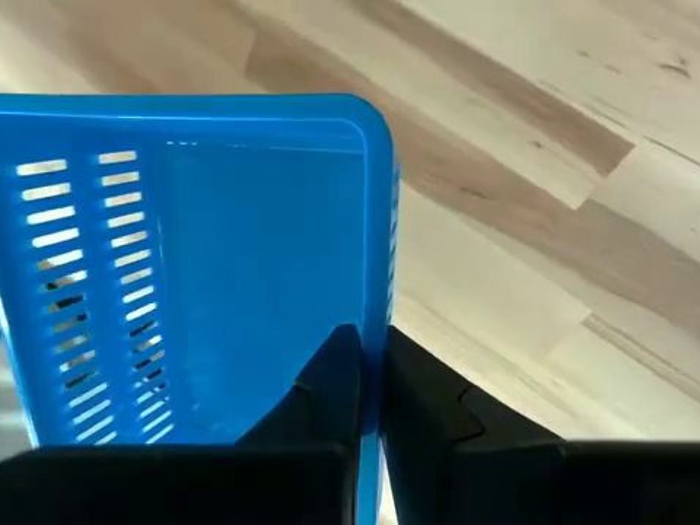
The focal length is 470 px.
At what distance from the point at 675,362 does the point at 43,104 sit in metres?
0.337

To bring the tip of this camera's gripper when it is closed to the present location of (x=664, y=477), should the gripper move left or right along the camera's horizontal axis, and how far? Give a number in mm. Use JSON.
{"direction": "right", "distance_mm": 18}

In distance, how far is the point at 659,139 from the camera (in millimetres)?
250

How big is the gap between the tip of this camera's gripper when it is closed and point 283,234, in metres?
0.063

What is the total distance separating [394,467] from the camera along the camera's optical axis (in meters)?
0.086

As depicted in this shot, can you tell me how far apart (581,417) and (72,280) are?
321mm

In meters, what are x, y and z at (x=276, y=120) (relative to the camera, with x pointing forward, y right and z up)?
(0.080, -0.013, 0.024)

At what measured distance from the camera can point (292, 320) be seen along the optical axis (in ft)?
0.544

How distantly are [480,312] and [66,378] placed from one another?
0.254 m

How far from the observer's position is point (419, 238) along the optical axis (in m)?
0.323

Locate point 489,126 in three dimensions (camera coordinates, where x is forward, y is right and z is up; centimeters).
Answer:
(27.9, 8.1, 7.9)

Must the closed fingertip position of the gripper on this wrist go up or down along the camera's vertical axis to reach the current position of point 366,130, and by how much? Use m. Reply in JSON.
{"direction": "up", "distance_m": 0.041}

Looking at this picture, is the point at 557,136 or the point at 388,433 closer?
the point at 388,433

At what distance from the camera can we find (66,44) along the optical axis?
378 millimetres

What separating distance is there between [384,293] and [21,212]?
108 millimetres

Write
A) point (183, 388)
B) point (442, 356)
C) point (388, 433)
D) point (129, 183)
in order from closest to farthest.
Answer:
point (388, 433) → point (129, 183) → point (183, 388) → point (442, 356)

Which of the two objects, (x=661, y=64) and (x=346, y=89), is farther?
(x=346, y=89)

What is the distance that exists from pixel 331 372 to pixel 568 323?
0.878 ft

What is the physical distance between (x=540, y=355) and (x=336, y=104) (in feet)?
0.952

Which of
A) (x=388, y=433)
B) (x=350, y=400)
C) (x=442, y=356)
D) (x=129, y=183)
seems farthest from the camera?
(x=442, y=356)

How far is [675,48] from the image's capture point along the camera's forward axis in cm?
23.3

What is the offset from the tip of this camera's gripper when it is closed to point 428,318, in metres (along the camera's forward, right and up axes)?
(0.234, 0.050, -0.021)

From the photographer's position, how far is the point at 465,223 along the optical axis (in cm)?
30.6

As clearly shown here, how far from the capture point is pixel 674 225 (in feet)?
0.859

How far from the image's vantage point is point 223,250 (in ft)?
0.541

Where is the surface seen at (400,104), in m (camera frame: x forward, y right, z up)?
(0.294, 0.031, 0.098)

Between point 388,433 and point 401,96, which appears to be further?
point 401,96
